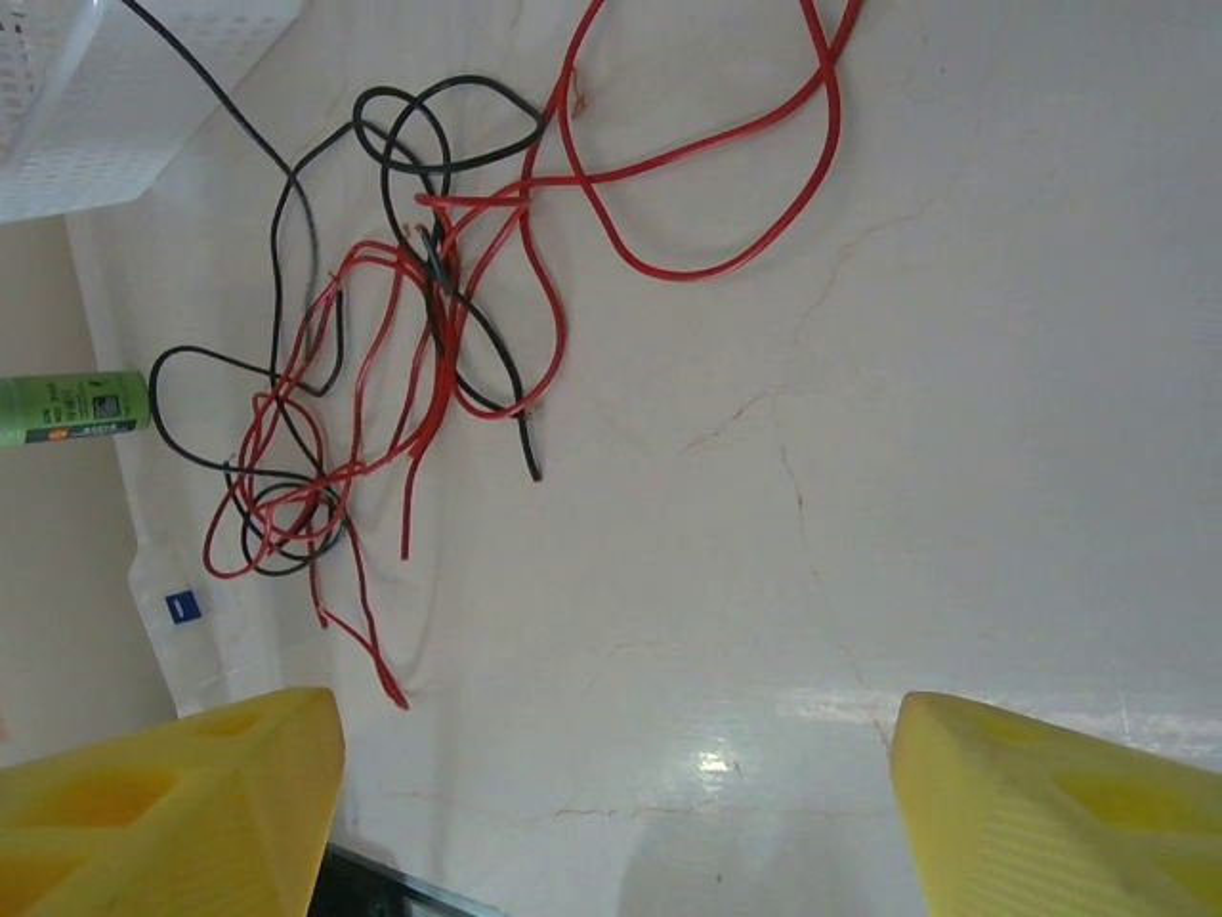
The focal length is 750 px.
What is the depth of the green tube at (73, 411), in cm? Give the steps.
Actual span: about 4.8 cm
Endpoints: (71, 375), (75, 438)
Apparent span = sqrt((75 - 71)^2 + (438 - 375)^2) = 63 px
Depth = focal length * actual span / apparent span = 750 * 4.8 / 63 = 57.1 cm
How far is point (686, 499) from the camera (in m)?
0.264
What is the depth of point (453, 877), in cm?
40.8
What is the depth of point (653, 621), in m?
0.283
